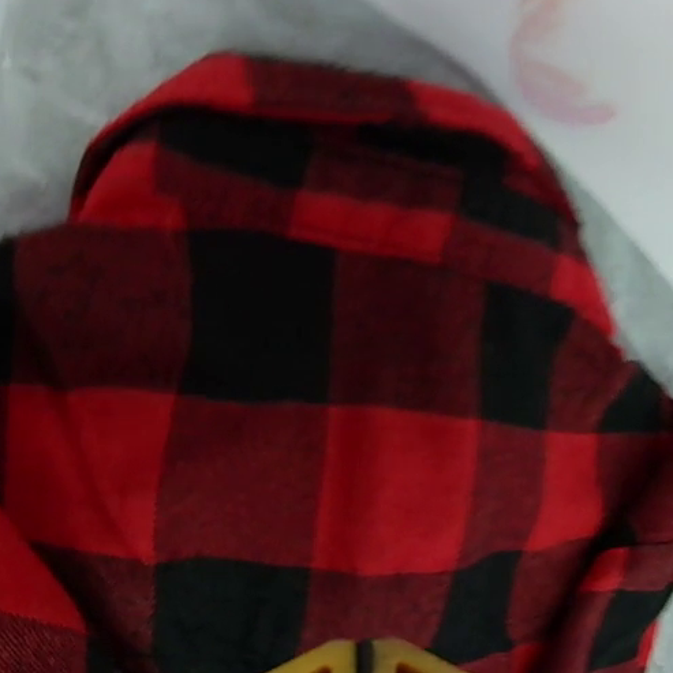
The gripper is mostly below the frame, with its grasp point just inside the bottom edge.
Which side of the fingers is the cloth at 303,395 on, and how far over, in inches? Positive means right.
-0.7
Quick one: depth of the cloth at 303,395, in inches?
5.4
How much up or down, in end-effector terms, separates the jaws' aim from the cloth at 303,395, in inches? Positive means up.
0.7
